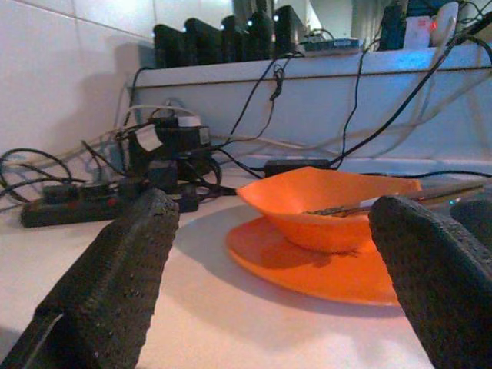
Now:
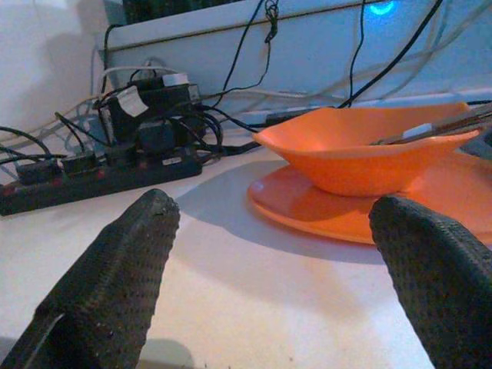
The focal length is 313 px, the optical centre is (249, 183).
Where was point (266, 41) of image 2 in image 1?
[271, 98]
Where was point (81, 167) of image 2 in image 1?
[96, 194]
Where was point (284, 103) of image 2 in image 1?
[284, 151]
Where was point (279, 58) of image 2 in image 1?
[283, 112]
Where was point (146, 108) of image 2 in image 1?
[160, 144]
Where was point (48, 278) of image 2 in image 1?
hidden
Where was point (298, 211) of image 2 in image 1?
[265, 258]
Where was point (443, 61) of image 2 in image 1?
[428, 131]
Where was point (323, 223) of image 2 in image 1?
[281, 271]
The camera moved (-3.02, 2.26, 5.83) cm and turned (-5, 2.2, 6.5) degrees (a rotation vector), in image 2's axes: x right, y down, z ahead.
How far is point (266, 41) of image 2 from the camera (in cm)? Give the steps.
Same point in image 1: (271, 98)
Lens distortion: small
Without the rotation = (271, 98) rotated by (5, -2.2, -6.5) degrees = (248, 67)
Shift in y = 67 - 41 = 26 px
Pixels from centre = 67 - 183 = -116 px
Depth = (focal length * move down - pixels from centre * move ahead) / shift = (313 * 2.26 - (-116) * 5.83) / 26 = (707.38 - (-676.28)) / 26 = 1383.66 / 26 = 53.2 cm
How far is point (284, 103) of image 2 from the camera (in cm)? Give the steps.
Same point in image 1: (284, 151)
Lens distortion: small
Without the rotation = (284, 151) rotated by (5, -2.2, -6.5) degrees = (267, 120)
Shift in x = 267 - 284 = -17 px
Pixels from centre = 267 - 249 = 18 px
Depth = (focal length * move right - pixels from centre * move ahead) / shift = (313 * (-3.02) - 18 * 5.83) / (-17) = (-945.26 - 104.94) / (-17) = -1050.2 / (-17) = 61.8 cm
